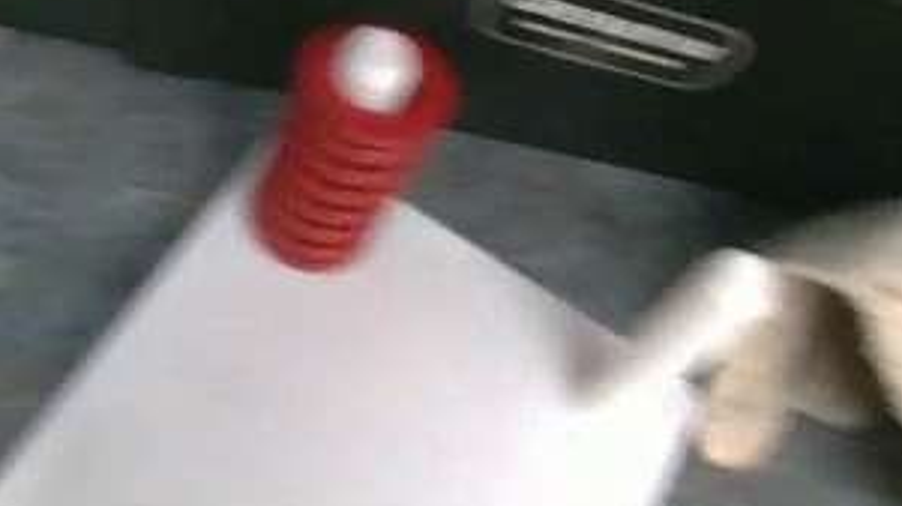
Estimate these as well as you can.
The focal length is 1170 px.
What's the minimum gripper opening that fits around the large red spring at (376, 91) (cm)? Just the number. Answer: 2.8
